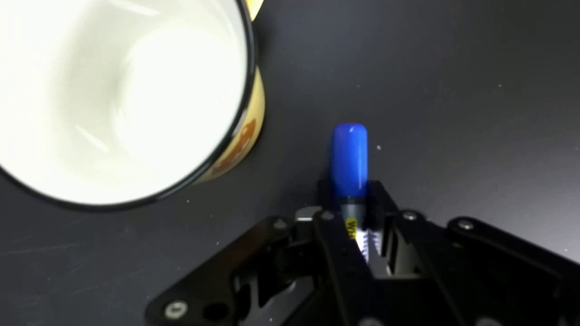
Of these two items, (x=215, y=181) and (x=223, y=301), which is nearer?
(x=223, y=301)

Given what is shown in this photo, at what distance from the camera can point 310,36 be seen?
0.616ft

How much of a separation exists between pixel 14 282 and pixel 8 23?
0.514ft

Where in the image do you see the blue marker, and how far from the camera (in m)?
(350, 159), 0.165 m

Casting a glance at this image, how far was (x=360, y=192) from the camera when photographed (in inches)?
6.45

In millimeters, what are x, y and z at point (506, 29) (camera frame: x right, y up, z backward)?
(120, 76, -186)

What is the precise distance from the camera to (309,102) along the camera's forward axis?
188 mm

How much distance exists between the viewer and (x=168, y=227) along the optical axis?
190 millimetres

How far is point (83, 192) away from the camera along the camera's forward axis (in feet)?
0.34

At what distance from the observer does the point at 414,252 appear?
0.10m

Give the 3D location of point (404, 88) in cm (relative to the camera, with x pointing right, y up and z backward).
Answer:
(6.4, 4.3, -18.7)

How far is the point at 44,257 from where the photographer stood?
191mm

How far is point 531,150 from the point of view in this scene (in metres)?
0.19

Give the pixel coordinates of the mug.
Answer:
(181,104)

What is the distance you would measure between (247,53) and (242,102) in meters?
0.01

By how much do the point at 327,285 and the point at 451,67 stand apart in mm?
154

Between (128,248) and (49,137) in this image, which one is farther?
(128,248)

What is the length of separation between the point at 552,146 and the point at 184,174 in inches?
7.78

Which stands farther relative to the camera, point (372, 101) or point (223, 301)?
point (372, 101)
